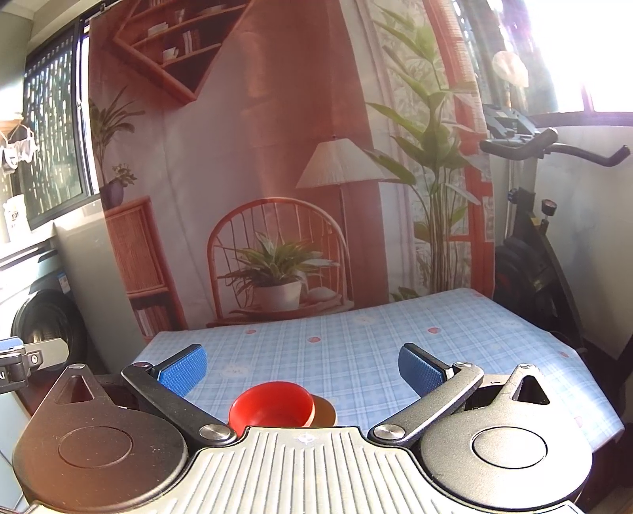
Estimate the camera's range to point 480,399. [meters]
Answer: That's 0.08 m.
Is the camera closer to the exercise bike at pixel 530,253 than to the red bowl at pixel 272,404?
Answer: nope
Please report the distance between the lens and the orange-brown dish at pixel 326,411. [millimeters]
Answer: The depth is 392 mm.
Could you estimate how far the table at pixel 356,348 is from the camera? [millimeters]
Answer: Somewhere near 610 mm.
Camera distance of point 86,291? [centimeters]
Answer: About 130 cm.
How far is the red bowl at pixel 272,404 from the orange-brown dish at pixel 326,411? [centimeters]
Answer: Approximately 9 cm.
